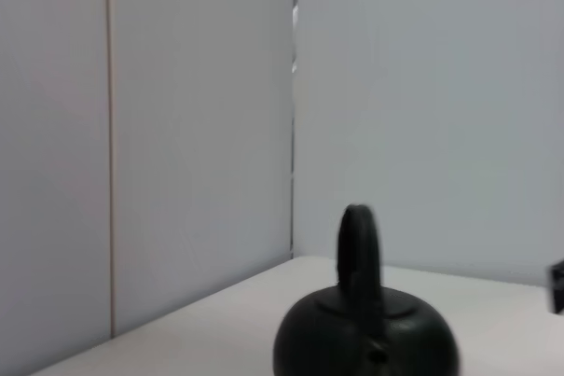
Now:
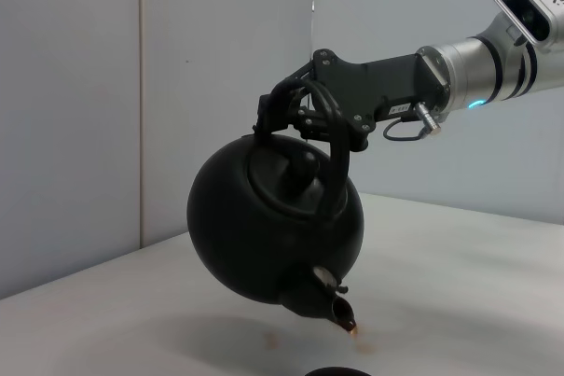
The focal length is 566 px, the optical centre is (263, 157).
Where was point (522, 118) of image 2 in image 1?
[515, 178]
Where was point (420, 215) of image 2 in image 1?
[417, 284]
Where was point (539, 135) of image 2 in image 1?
[534, 195]
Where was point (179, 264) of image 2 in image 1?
[154, 356]
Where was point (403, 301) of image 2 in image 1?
out of view
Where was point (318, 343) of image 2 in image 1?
out of view
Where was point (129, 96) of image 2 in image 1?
[97, 170]
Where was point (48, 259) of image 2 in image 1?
[4, 359]
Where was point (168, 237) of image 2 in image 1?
[143, 322]
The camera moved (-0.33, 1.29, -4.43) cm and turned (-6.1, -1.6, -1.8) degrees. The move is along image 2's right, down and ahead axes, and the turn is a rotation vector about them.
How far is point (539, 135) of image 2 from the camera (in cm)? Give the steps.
In image 1: (534, 195)
Lens distortion: small
With the camera's turn undone = (534, 195) rotated by (6.1, 1.6, 1.8) degrees = (553, 144)
Shift in x = 553 − 539 = 14 px
Pixels from centre = 553 − 263 = 290 px
Depth = (focal length × move right − pixels from centre × move ahead) / shift = (566 × (-0.33) − 290 × (-4.43)) / 14 = (-186.78 − (-1284.7)) / 14 = 1097.92 / 14 = 78.4 cm
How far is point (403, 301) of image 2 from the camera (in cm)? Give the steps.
In image 1: out of view, so can't triangulate
Depth ≈ 51.4 cm
